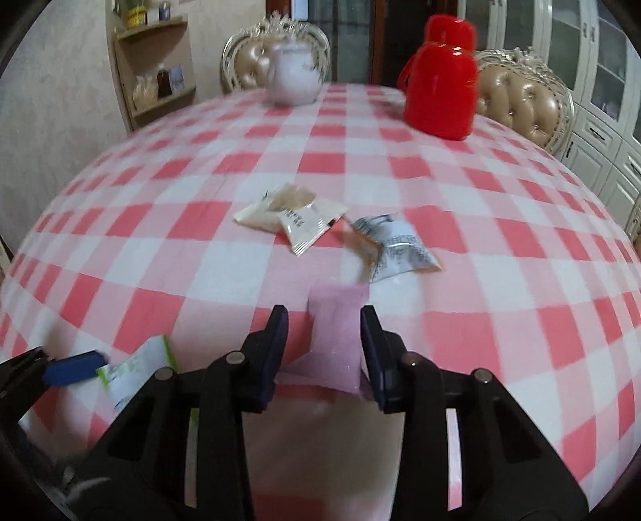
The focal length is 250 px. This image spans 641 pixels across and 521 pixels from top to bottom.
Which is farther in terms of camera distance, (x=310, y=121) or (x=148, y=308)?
(x=310, y=121)

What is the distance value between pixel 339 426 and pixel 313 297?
83mm

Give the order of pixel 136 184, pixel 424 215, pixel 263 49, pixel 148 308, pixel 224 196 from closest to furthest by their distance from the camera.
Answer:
pixel 148 308 → pixel 424 215 → pixel 224 196 → pixel 136 184 → pixel 263 49

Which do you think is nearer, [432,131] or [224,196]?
[224,196]

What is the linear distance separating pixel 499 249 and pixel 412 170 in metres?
0.14

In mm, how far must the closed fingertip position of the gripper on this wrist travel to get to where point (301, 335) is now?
25

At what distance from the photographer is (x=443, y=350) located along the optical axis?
0.436 feet

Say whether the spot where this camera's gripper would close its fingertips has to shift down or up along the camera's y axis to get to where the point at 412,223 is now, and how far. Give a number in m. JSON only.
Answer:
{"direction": "up", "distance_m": 0.062}

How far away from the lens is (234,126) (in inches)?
15.53

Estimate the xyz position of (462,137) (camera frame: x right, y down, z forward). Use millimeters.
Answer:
(256, -209, 367)

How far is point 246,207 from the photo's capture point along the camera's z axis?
227 mm

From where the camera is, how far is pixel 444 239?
0.20 metres

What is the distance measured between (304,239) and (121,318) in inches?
6.54

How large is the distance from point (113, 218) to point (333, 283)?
285 mm

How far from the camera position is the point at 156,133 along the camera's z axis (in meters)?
0.44

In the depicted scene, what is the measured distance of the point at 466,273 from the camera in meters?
0.17

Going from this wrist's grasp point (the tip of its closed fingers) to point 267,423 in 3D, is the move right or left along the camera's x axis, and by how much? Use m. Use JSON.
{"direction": "left", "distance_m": 0.031}

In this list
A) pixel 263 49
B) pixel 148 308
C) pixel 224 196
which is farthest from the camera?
pixel 263 49

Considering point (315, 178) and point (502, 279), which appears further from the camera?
point (315, 178)

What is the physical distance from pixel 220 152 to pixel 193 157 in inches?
1.81

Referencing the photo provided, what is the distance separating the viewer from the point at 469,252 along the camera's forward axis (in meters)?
0.19

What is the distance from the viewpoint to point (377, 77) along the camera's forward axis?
141.5 cm

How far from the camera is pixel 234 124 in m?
0.40

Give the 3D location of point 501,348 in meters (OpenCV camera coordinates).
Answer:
(0.124, 0.067, 0.129)

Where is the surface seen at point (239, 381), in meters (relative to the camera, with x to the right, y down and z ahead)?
(-0.027, 0.043, 0.070)

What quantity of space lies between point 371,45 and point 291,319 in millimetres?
1811

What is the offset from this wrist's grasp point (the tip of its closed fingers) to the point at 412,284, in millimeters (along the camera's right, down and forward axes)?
(63, -13, 38)
